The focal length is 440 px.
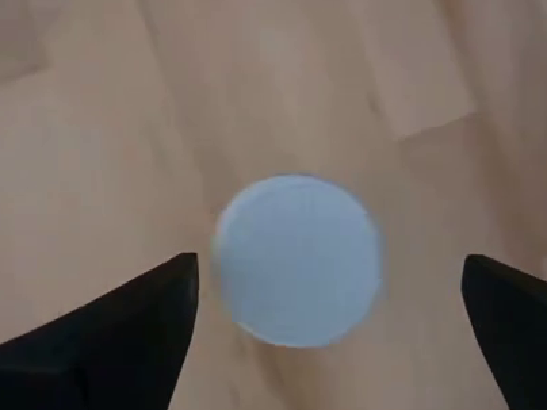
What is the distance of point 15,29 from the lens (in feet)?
0.662

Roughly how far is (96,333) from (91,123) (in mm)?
157

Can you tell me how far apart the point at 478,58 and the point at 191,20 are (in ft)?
0.450

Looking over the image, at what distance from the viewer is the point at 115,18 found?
0.664ft

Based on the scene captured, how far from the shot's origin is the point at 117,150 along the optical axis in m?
0.202

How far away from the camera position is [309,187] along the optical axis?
11.0 centimetres

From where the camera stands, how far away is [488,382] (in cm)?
20.3

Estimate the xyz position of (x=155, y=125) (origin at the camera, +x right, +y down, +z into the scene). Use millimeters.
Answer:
(-54, -36, 202)

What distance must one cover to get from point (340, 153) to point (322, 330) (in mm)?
111

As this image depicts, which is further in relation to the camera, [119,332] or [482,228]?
[482,228]

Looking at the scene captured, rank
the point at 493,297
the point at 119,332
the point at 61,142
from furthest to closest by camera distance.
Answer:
the point at 61,142 → the point at 493,297 → the point at 119,332

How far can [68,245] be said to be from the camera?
7.92 inches

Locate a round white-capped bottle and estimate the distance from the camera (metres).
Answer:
[299, 261], 0.109 metres

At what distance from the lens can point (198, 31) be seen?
20.3 centimetres

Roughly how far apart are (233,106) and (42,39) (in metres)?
0.091

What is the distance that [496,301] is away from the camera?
0.296ft

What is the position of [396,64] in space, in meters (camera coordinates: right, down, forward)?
(0.058, -0.067, 0.204)

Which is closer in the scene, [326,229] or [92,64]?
[326,229]
